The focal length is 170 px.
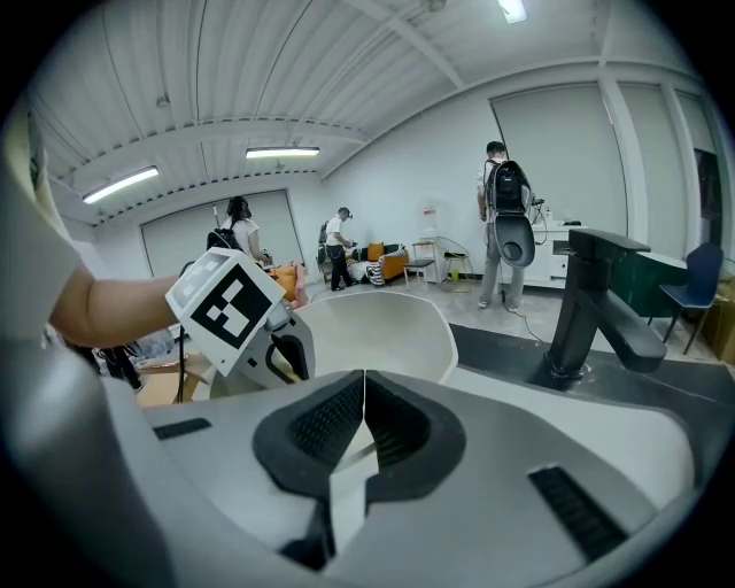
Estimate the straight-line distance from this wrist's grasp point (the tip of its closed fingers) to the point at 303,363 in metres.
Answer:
0.134

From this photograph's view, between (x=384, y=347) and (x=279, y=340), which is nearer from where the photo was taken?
(x=279, y=340)

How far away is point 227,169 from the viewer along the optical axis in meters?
2.502

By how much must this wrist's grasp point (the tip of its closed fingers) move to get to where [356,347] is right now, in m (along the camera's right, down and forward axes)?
(-0.013, 0.066, 0.230)

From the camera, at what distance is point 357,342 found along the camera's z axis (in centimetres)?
34.0

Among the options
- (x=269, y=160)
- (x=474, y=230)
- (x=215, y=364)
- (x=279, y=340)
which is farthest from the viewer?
(x=269, y=160)

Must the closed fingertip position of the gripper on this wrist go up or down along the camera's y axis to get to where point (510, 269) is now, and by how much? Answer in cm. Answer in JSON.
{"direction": "up", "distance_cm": 27.1}

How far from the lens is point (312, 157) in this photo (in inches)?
127.52

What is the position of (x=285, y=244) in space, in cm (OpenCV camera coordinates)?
(-199.5, -109.0, 396.0)

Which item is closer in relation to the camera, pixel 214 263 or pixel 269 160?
pixel 214 263

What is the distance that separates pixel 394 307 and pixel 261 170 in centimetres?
455.9

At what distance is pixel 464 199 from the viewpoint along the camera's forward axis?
6.928 ft

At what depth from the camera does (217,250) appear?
123mm

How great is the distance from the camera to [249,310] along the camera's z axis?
0.406 feet

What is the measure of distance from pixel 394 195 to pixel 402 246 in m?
0.946

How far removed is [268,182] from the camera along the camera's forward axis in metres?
3.424

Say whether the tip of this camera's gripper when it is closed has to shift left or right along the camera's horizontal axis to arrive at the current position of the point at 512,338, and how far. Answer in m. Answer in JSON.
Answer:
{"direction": "right", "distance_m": 0.262}

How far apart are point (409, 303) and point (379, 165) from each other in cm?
353.0

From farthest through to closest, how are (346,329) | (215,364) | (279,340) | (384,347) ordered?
(346,329)
(384,347)
(279,340)
(215,364)

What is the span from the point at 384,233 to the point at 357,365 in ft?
10.989

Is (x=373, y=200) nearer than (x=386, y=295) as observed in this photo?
No

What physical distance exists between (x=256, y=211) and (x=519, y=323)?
500.1 cm

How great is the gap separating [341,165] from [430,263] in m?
3.131

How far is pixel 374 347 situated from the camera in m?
0.322

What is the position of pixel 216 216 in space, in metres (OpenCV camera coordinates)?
(-3.251, -1.559, 2.894)

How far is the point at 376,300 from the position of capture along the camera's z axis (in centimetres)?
33.9

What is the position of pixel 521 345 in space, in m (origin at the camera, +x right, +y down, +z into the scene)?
(0.257, 0.094, 0.223)
